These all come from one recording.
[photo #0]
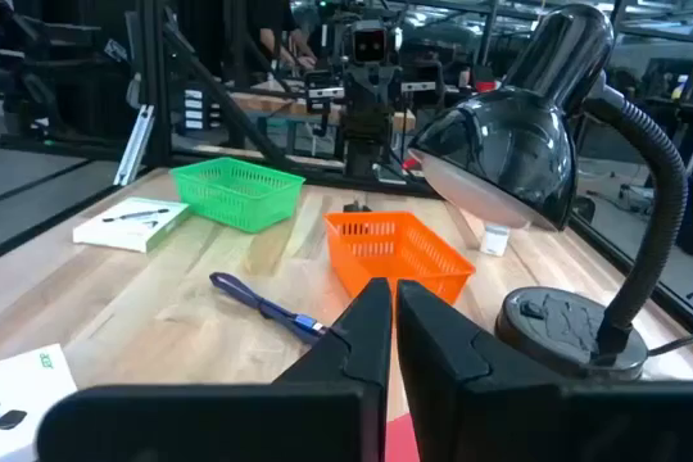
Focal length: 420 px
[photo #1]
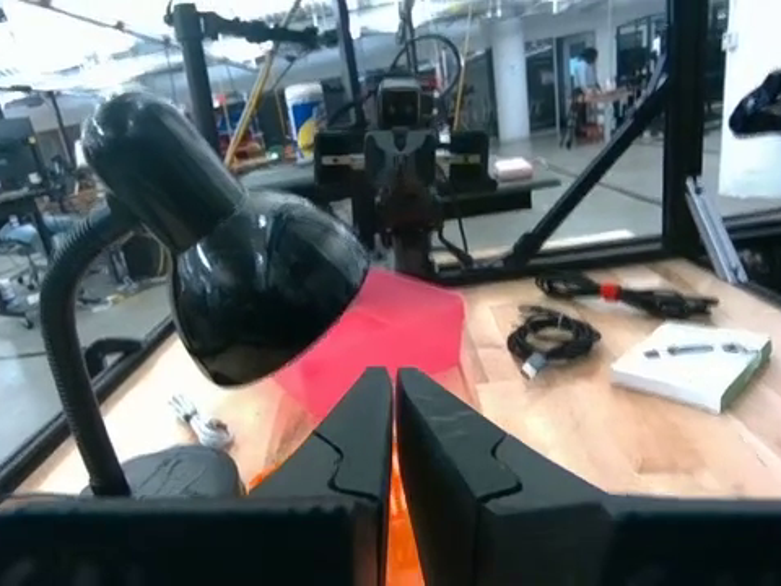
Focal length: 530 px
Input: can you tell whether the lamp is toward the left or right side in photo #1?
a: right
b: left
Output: b
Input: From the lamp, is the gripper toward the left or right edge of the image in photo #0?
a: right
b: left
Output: b
